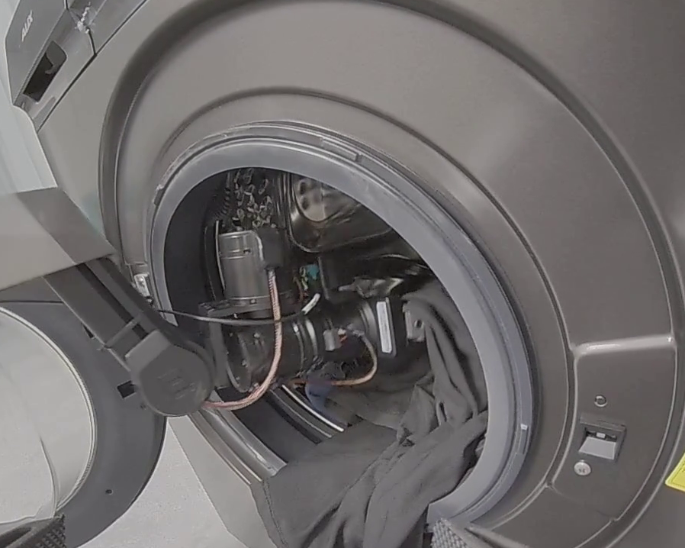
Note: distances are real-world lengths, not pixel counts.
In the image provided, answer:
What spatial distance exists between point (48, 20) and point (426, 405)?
1.450 feet

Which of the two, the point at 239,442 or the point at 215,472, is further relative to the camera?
the point at 215,472

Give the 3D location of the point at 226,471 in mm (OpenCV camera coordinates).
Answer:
(-141, 253, 451)

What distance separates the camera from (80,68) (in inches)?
9.71

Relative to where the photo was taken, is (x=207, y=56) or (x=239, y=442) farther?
(x=239, y=442)

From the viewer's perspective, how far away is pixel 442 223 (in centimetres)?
17.4

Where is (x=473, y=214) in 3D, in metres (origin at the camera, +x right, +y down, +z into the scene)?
(0.055, -0.025, 0.167)

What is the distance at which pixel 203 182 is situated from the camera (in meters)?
0.246

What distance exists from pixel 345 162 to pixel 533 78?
0.087m

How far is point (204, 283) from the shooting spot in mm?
372

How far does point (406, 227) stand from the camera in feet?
0.595

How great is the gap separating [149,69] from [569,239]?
0.247 metres

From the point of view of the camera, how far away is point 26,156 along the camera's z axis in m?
1.485

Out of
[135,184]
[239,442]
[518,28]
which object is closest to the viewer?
[518,28]

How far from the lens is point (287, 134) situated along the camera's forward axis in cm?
19.6

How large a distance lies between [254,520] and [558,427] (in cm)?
46.7

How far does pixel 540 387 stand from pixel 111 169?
34.2 cm

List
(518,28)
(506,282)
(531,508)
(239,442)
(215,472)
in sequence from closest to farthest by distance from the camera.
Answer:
(518,28)
(506,282)
(531,508)
(239,442)
(215,472)

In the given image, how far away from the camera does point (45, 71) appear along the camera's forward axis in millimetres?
273

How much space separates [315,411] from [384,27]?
0.374 meters

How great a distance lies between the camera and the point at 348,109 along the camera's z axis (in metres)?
0.175

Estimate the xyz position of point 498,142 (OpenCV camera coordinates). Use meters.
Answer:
(0.059, -0.049, 0.147)

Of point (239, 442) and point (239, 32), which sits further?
point (239, 442)
